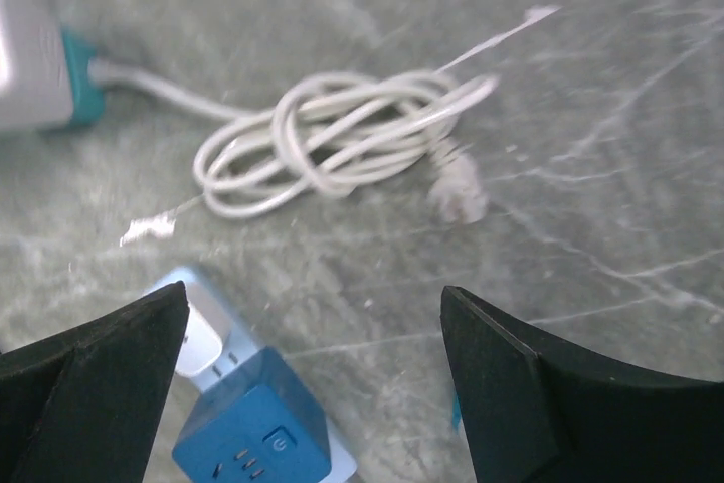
Input: you're the gripper. is the light blue power strip at pixel (242, 347) less than 8 centimeters from your fingertips? Reply YES or NO.
Output: NO.
Input: Side offset from my fingertips to the plug at pixel (253, 438), in centimeters?
Output: 3.2 centimeters left.
